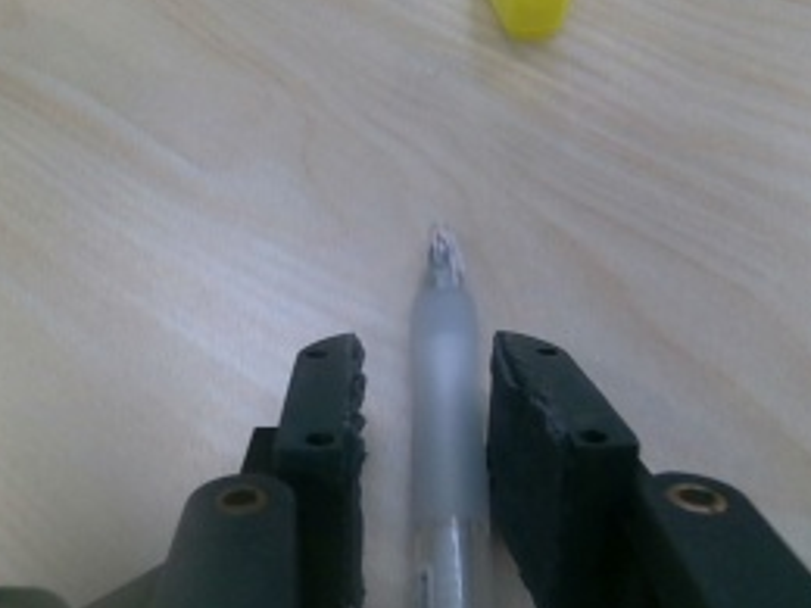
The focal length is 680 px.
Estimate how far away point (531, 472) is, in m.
0.079
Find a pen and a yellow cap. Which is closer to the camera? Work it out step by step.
Pen: at (453, 559), depth ≈ 8.7 cm
Yellow cap: at (531, 17), depth ≈ 14.4 cm
Depths: 8.7 < 14.4
Closer: pen
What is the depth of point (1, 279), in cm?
13.4
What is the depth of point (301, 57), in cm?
15.5
